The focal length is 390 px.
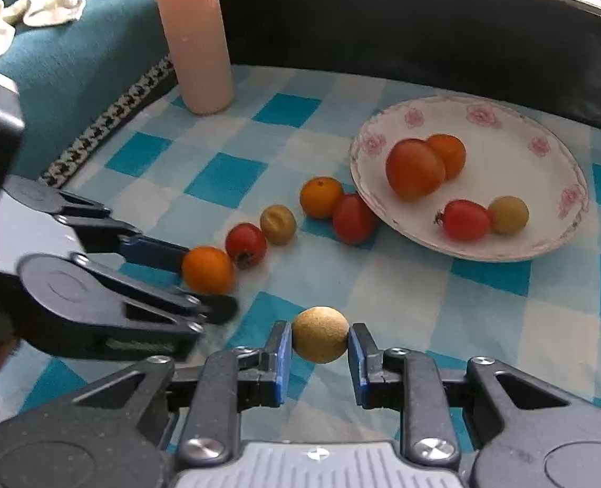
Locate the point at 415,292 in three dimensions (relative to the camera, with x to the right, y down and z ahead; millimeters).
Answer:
(71, 31, 236)

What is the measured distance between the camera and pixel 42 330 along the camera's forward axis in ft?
0.378

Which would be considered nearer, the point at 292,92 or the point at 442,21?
the point at 442,21

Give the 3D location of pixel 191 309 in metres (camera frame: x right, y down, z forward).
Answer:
(-0.052, 0.031, 0.180)

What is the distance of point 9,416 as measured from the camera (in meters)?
0.197

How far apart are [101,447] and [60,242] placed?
0.132 metres

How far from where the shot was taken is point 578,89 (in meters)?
0.286

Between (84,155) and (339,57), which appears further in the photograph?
(339,57)

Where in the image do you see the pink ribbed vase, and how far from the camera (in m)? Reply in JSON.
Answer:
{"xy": [193, 22], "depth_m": 0.310}

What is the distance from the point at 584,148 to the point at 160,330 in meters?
0.378

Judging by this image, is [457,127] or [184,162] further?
[184,162]

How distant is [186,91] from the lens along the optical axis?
373 millimetres

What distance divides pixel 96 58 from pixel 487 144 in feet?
1.237

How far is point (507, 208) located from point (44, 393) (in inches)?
13.18

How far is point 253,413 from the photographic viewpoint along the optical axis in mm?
200

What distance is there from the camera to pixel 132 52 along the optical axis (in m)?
0.357

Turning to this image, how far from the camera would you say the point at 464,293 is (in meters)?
0.230

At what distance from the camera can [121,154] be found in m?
0.363
